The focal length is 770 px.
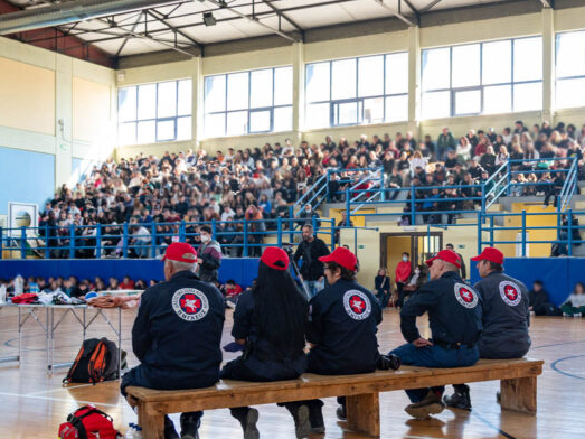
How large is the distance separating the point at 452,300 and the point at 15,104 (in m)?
28.2

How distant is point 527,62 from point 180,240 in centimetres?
1316

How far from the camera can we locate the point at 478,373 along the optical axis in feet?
19.7

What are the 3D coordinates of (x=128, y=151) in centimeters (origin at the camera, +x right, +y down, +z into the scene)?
(-722, -298, 3527)

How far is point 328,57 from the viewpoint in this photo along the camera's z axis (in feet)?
99.0

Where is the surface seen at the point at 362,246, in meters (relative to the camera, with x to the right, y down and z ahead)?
(2.12, 0.82, 22.97)

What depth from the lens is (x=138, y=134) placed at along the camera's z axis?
115ft

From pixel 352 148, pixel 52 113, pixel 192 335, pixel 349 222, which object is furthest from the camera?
pixel 52 113

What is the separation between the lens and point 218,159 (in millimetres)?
30327

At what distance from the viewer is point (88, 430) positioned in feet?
15.9

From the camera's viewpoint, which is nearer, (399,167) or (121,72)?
(399,167)

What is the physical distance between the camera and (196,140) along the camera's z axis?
33085 millimetres

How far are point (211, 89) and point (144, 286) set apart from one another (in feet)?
41.0

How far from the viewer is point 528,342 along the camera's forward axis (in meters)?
6.66

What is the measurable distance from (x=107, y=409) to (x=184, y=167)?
2439cm

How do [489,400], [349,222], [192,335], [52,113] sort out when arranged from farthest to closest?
1. [52,113]
2. [349,222]
3. [489,400]
4. [192,335]

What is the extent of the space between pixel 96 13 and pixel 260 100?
8.56 meters

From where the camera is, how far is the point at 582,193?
20839mm

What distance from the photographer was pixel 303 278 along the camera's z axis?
14.8m

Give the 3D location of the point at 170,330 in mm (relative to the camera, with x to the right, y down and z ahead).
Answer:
(-787, 729, 5110)

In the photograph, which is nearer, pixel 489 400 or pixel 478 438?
pixel 478 438

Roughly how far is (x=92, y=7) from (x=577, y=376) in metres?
20.5

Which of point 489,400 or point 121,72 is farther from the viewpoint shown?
point 121,72
